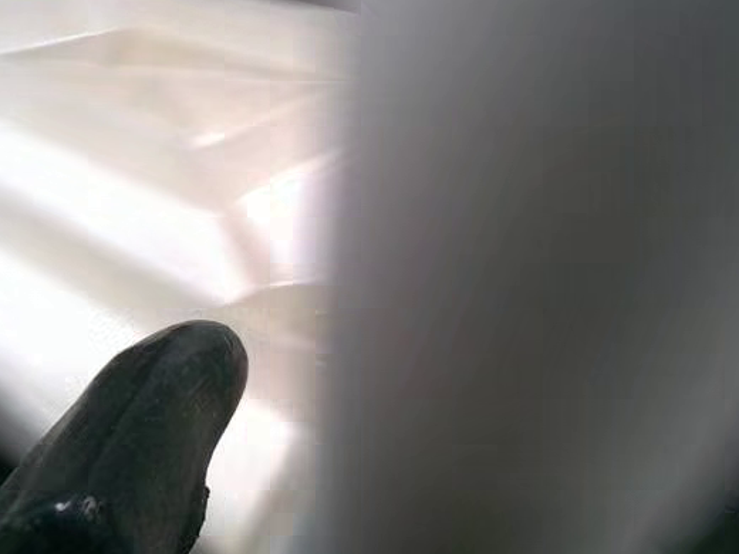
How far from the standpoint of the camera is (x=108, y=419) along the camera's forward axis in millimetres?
66

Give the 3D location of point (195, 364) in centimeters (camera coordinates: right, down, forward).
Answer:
(-2.4, 1.2, 8.0)

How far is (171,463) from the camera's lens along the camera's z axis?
2.50 inches

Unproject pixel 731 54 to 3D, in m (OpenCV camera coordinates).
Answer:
(0.098, -0.060, 0.156)

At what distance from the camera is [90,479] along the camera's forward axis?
0.06 metres

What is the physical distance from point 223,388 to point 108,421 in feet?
0.06

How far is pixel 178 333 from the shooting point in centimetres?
9.8

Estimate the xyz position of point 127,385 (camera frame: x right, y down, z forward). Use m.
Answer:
(-0.031, 0.014, 0.072)

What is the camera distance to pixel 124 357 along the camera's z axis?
91 millimetres

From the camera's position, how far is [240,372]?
3.73 inches

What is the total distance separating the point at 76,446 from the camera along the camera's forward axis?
0.219ft

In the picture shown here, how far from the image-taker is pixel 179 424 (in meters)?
0.07

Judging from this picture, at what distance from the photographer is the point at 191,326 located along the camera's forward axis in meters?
0.10
